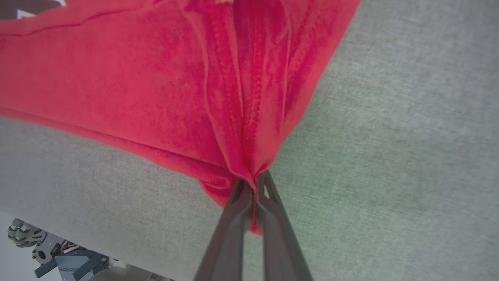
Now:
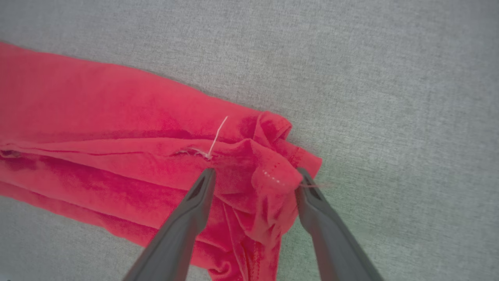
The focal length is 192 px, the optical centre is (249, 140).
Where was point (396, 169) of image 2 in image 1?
[453, 22]
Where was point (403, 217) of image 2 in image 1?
[454, 90]
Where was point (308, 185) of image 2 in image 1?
moved
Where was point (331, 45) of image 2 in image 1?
out of view
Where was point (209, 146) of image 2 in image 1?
out of view
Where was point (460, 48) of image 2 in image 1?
out of view
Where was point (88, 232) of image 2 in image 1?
[53, 142]
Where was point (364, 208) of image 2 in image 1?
[404, 79]
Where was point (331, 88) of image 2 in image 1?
out of view
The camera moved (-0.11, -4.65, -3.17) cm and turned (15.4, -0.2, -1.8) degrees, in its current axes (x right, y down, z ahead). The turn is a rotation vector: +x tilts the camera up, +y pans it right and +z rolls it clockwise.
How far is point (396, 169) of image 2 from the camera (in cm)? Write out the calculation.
In image 1: (453, 22)
Lens distortion: too large to triangulate
Estimated depth ~ 12.5 cm
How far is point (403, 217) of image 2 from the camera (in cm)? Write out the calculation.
In image 1: (454, 90)
Lens distortion: too large to triangulate
Estimated depth ~ 12.1 cm
